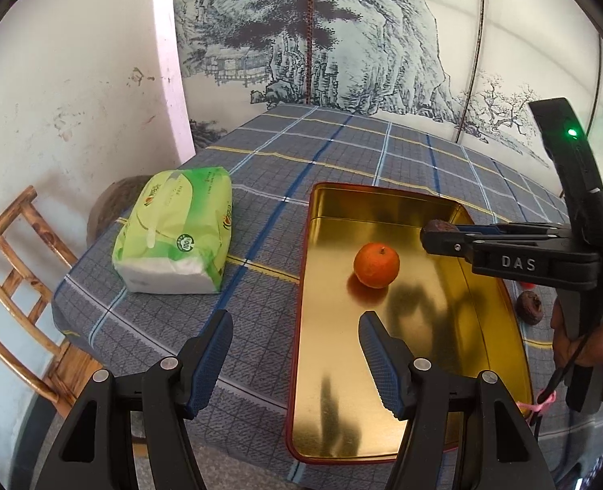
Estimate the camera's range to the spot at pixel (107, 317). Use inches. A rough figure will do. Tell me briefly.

The spot at pixel (107, 317) sits about 7 inches away.

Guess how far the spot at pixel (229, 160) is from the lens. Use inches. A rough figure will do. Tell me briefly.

15 inches.

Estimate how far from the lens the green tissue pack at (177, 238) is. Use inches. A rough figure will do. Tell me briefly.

Roughly 7 inches from the viewpoint.

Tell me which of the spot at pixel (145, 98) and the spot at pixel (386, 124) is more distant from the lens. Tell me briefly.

The spot at pixel (145, 98) is further away.

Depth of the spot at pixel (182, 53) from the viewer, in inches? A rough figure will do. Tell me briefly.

Roughly 24 inches.

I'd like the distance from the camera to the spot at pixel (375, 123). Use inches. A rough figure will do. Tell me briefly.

Its depth is about 22 inches.

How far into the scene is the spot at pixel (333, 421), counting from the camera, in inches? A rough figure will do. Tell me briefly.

I'd estimate 5 inches.

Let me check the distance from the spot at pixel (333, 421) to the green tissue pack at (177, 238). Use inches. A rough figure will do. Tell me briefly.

About 7 inches, straight-line.

